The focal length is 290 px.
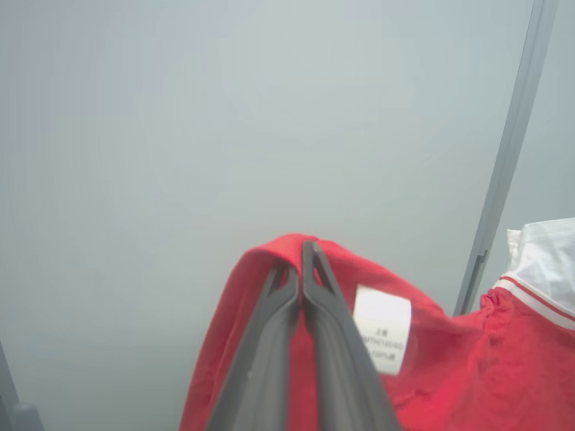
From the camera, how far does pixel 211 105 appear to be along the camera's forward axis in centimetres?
41.1

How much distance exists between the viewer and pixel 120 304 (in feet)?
1.575

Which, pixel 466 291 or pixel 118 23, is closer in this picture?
pixel 118 23

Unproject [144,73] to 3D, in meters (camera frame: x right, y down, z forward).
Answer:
(-0.176, -0.175, 0.374)

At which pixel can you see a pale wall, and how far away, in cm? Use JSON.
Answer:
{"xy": [220, 119], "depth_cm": 42.2}

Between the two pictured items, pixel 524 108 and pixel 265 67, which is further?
pixel 524 108

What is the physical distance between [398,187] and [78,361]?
2.084 feet

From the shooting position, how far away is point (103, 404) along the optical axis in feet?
1.728

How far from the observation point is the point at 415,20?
43.1cm

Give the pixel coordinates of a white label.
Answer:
(381, 330)

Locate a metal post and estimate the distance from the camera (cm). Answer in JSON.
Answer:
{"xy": [509, 149], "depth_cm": 55.2}

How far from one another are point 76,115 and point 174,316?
33.8 centimetres

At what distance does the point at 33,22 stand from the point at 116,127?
13.1 centimetres

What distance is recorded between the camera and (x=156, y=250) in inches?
18.28

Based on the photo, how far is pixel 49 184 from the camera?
0.387m

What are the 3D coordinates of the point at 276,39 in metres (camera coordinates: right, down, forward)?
(-0.015, -0.238, 0.403)

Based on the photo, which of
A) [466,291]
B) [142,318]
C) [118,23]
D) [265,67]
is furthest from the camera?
[466,291]

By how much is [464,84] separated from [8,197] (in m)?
0.694

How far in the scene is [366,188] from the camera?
51.2 cm

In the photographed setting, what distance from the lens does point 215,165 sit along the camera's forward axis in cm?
44.4
